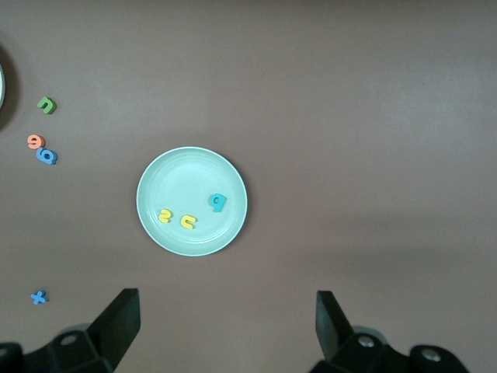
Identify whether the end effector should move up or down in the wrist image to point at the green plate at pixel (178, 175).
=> up
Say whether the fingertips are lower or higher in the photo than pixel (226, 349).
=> higher
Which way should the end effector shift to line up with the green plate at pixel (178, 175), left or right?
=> left
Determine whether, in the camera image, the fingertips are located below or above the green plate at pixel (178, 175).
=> below
